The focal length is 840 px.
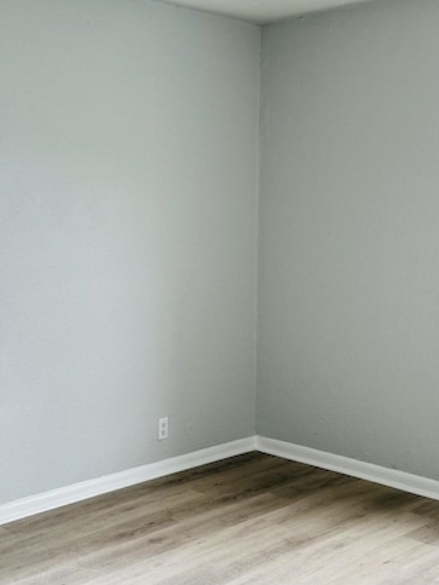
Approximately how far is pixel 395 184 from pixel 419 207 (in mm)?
188

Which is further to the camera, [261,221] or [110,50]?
[261,221]

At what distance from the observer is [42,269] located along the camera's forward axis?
3965 mm

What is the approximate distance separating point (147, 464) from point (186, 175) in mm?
1611

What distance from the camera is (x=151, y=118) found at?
4.43 metres

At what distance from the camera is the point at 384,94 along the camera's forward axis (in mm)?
4488

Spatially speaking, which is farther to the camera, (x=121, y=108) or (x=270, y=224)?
(x=270, y=224)

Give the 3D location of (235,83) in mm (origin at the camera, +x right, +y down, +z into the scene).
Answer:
(94, -1234, 4903)

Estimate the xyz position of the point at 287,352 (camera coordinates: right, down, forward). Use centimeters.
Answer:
(40, 36, 505)

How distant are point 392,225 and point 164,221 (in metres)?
1.22

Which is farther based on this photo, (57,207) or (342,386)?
(342,386)

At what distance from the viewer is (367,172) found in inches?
181

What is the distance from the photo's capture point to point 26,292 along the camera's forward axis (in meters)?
3.91

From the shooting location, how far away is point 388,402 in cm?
460

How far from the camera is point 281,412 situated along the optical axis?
5.11m

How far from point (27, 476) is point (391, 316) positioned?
81.4 inches

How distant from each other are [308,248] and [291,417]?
3.36 ft

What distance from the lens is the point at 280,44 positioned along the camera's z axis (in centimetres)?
493

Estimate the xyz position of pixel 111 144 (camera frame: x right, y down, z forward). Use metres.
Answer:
(-0.55, -0.76, 4.23)

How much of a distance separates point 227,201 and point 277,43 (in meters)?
0.98

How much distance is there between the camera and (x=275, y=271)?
16.6 ft
